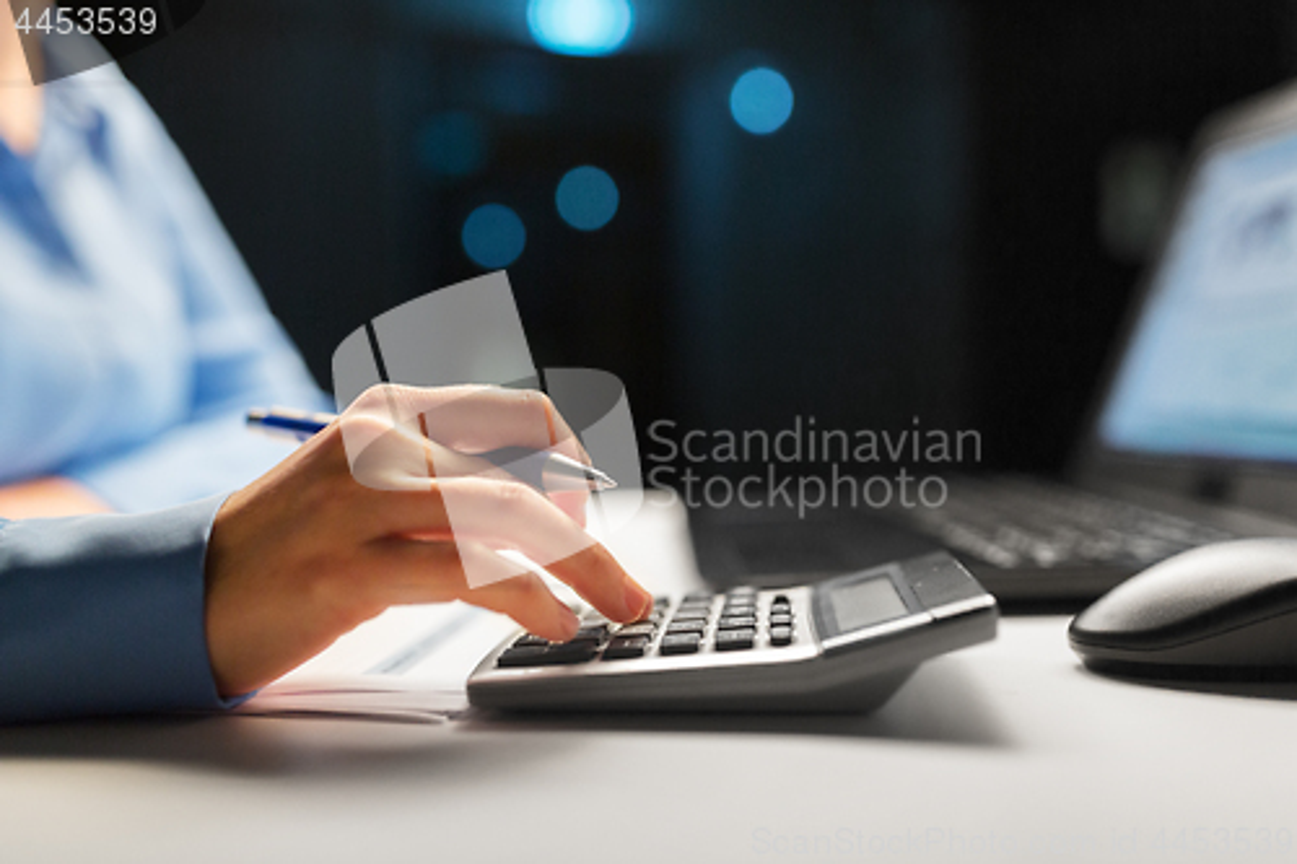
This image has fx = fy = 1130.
distance from camera to the calculator at (748, 647) (millimeters): 322
camera depth of the pen at (501, 457) (millimeters): 381
